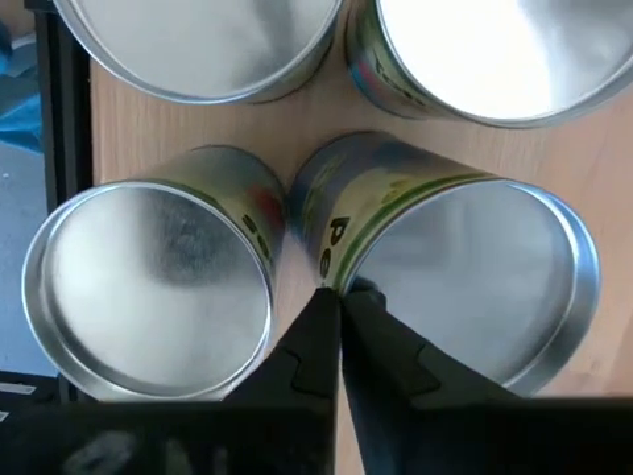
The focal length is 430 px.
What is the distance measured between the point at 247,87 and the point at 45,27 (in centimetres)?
18.5

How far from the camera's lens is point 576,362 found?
0.910 feet

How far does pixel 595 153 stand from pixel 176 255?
0.769 ft

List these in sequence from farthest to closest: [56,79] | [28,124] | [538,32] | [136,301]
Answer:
[28,124] > [56,79] > [136,301] > [538,32]

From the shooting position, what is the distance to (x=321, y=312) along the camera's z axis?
3.45 inches

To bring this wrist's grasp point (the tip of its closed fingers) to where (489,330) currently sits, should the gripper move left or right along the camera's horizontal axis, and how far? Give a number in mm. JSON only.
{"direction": "right", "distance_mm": 41}

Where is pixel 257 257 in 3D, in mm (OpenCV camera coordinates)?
(-15, 5, 108)

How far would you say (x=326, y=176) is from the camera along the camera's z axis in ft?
0.537

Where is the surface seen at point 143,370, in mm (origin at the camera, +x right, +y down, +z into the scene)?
(-51, 39, 124)

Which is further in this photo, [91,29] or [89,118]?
[89,118]

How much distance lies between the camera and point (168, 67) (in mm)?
100

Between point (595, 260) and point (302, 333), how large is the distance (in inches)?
2.99

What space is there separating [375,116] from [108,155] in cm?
14.8

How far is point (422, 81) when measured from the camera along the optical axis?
10.0 cm

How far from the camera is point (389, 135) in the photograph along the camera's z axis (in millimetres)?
212

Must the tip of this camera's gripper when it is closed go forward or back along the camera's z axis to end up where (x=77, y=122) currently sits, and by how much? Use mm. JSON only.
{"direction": "forward", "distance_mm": 119}

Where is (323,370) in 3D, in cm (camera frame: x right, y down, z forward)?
(0.1, 2.0, 6.4)

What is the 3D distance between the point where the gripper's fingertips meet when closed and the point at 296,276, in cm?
12.4

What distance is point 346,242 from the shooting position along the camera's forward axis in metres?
0.108

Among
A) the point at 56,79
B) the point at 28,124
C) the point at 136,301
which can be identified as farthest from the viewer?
the point at 28,124

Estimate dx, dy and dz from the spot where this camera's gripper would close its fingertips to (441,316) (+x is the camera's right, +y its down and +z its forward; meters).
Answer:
(0.028, 0.002, 0.006)

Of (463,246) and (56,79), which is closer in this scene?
(463,246)

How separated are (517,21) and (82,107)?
220mm

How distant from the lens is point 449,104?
0.101m

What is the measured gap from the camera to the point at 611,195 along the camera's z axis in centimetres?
24.6

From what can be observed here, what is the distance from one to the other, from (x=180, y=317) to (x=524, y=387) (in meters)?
0.094

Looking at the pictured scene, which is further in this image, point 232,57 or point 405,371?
point 232,57
